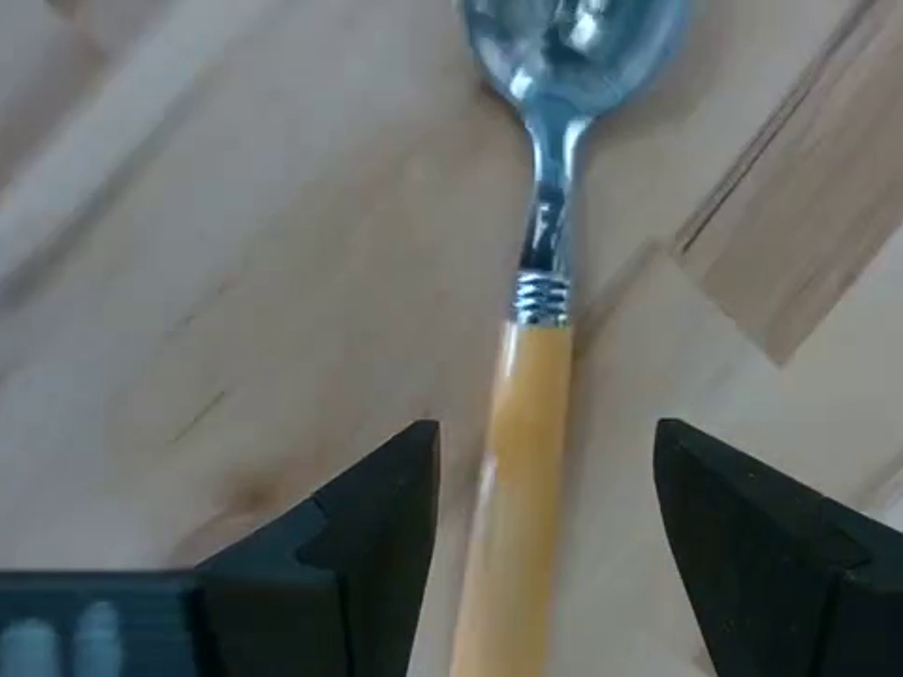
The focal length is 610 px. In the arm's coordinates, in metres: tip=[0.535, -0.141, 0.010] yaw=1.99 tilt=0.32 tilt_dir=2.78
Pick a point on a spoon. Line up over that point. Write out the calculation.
Spoon: at (572, 53)
Where the gripper would land: (547, 442)
Error right in the image ~ 0.005 m
Error up in the image ~ 0.070 m
Image right, in the arm's axes = (cos(yaw), sin(yaw)) = (cos(1.99), sin(1.99)) = (-0.407, 0.913)
Image up, in the arm's axes = (-sin(yaw), cos(yaw)) = (-0.913, -0.407)
Move = error right * image right + error up * image up = 0.005 * (-0.407, 0.913) + 0.070 * (-0.913, -0.407) = (-0.066, -0.024) m
Target = tip + move = (0.535, -0.141) + (-0.066, -0.024) = (0.469, -0.165) m
Distance to move = sqrt((-0.066)**2 + (-0.024)**2) = 0.070 m
Lined up before the move (within 0.02 m)? 0.070 >= 0.02, so no
